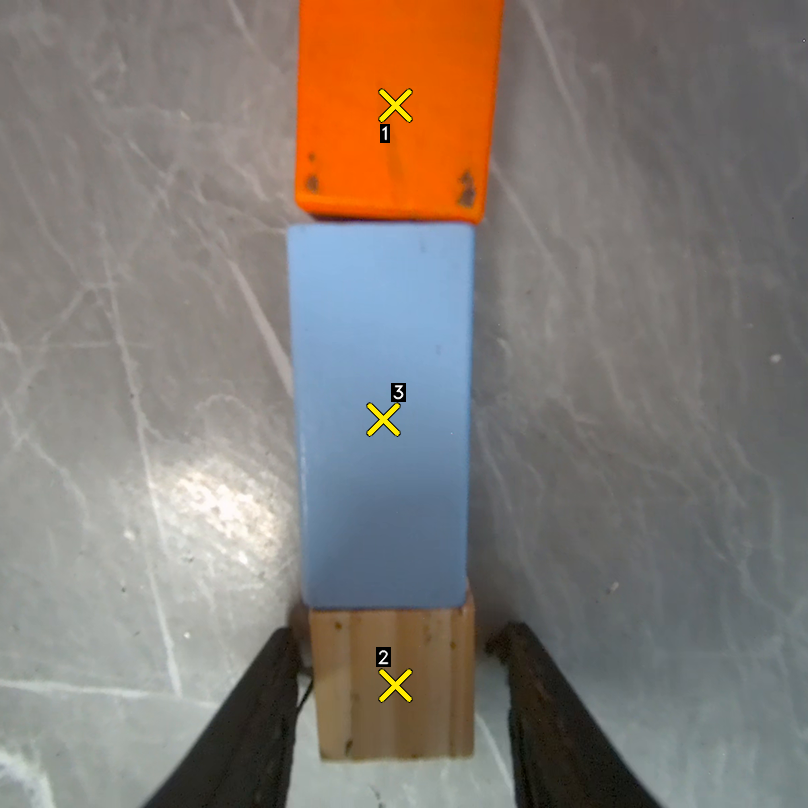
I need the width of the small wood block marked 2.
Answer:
0.03 m
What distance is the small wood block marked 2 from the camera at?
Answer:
0.08 m
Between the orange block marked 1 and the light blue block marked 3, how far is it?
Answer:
0.04 m
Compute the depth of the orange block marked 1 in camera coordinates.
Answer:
0.07 m
